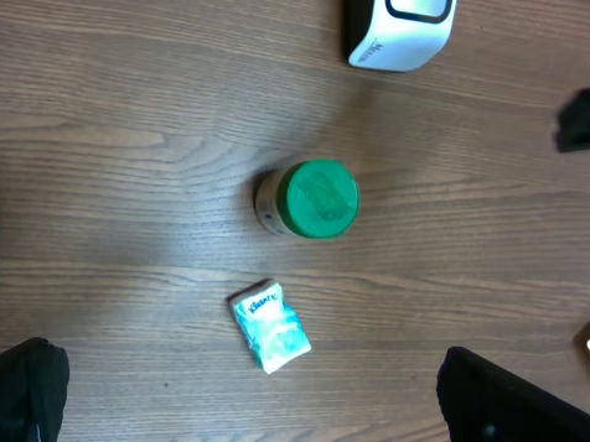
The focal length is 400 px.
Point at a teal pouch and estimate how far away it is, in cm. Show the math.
Position in the image: (267, 318)
Endpoints: (251, 288), (289, 360)
Size in the image = √((289 - 251)² + (360 - 288)²) = 81 px
Physical size ≈ 7.7 cm
Depth = focal length · physical size / size in the image = 400 · 7.7 / 81 = 38.0 cm
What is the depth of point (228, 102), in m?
0.393
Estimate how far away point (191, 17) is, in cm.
38.3
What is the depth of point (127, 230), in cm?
36.6
